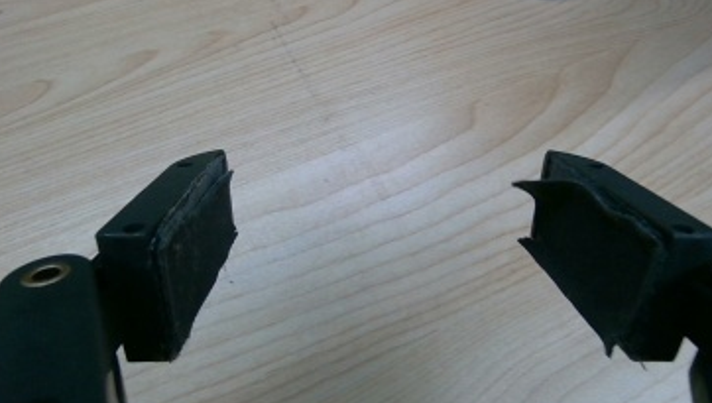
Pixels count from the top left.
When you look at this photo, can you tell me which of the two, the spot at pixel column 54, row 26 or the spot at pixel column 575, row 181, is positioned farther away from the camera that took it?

The spot at pixel column 54, row 26 is further away.

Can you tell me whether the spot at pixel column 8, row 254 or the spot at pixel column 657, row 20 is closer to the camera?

Looks like the spot at pixel column 8, row 254.

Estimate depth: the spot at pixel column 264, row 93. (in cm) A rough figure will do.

I'd say 20 cm.

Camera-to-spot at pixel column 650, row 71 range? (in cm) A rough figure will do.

About 22 cm.

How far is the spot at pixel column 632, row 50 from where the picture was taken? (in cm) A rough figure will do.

23 cm.

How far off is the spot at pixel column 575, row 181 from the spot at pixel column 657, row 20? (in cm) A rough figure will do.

Straight line: 23 cm.

